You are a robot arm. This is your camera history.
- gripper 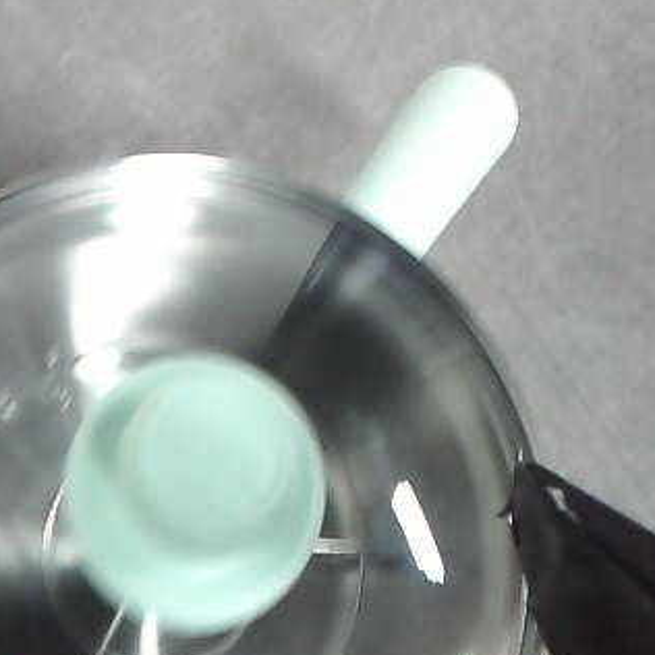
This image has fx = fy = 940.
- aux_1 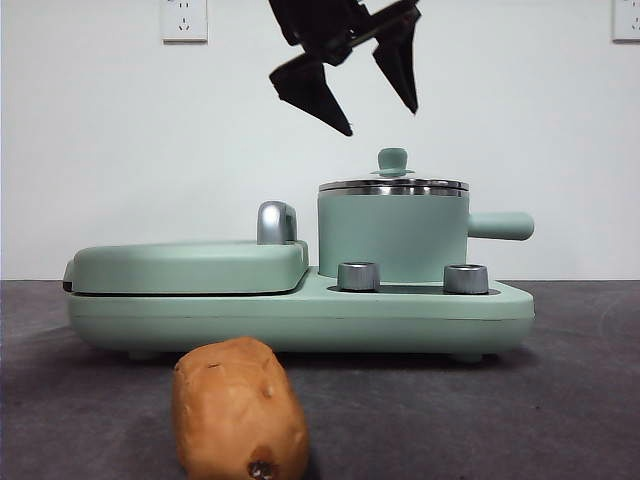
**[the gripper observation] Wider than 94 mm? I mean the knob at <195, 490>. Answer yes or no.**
No.

